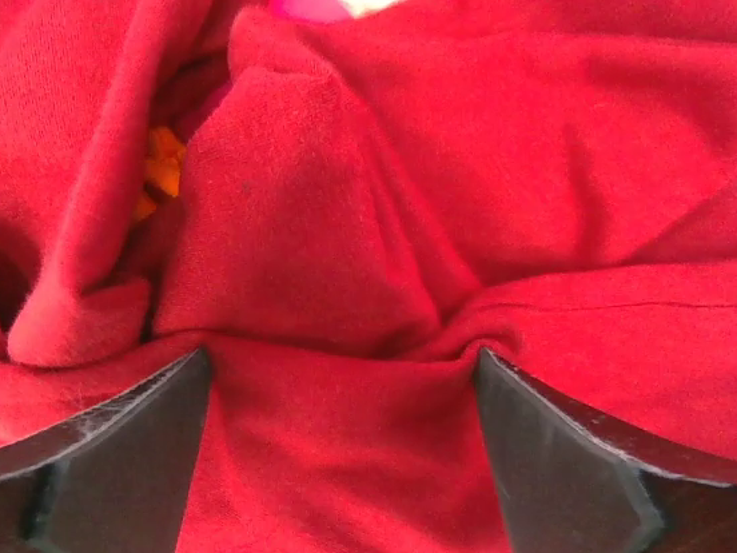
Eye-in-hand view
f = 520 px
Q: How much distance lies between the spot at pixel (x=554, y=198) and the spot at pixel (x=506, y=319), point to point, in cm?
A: approximately 3.8 centimeters
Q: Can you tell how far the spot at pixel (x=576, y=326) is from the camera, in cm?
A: approximately 14.7 centimeters
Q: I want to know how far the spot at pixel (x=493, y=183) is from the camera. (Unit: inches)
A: approximately 6.0 inches
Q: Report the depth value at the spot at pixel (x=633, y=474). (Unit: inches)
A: approximately 2.6 inches
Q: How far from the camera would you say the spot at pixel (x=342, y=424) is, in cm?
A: approximately 14.4 centimeters
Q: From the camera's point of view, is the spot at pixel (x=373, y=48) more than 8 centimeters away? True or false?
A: true
